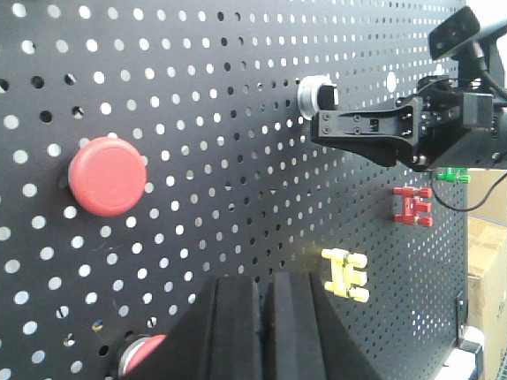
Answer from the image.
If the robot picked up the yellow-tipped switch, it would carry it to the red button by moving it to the left in the frame.
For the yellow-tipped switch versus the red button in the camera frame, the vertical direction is down.
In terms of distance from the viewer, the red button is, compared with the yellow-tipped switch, closer.
